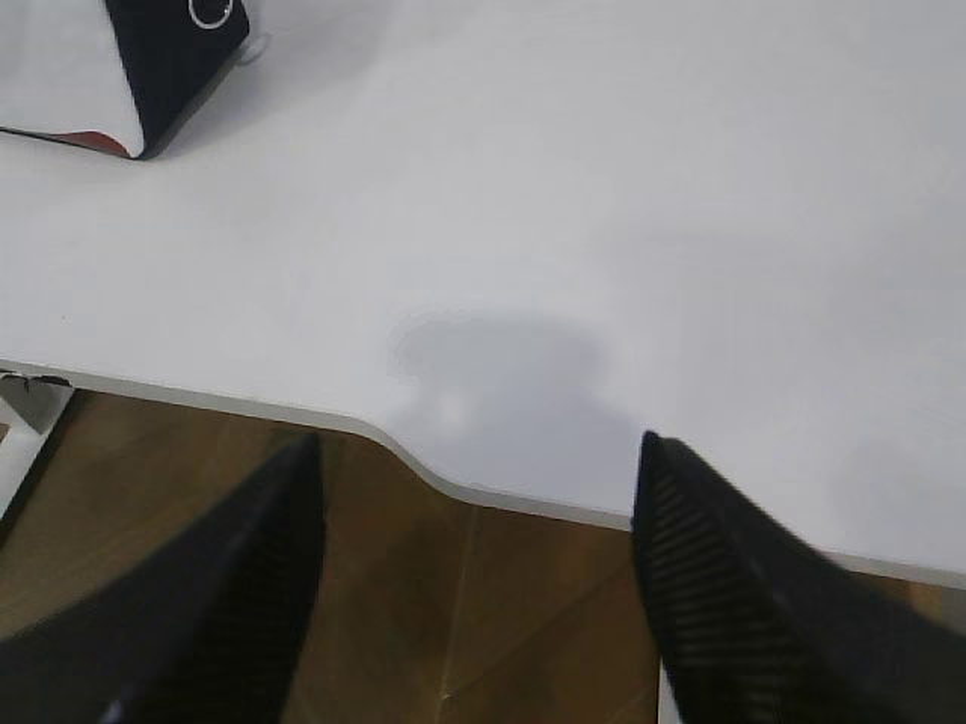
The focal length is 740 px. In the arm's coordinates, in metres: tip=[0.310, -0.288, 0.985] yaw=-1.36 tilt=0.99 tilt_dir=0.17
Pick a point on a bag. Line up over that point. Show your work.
Bag: at (136, 61)
Where the gripper would land: (441, 673)
Gap right in the picture: about -0.167 m
Gap up in the picture: about 0.295 m
Picture right, in the arm's axes = (cos(yaw), sin(yaw)) = (cos(-1.36), sin(-1.36)) = (0.209, -0.978)
Picture up, in the arm's axes = (-sin(yaw), cos(yaw)) = (0.978, 0.209)
Move = gap right * picture right + gap up * picture up = -0.167 * (0.209, -0.978) + 0.295 * (0.978, 0.209) = (0.254, 0.225) m
Goal = tip + move = (0.310, -0.288) + (0.254, 0.225) = (0.564, -0.063) m
Distance to move = sqrt(0.254^2 + 0.225^2) = 0.339 m
Lined up to begin with (within 0.02 m)? 0.339 >= 0.02, so no
